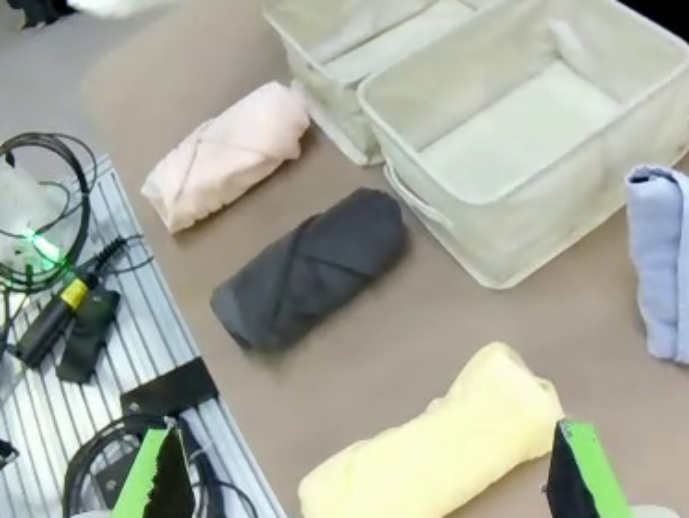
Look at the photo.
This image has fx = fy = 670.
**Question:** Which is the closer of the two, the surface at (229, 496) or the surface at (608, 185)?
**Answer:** surface at (608, 185)

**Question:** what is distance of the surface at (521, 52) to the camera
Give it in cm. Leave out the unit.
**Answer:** 74.3

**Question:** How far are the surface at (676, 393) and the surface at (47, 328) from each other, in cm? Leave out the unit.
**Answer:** 86.4

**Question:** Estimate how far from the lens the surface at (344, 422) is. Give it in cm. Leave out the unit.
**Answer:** 62.0

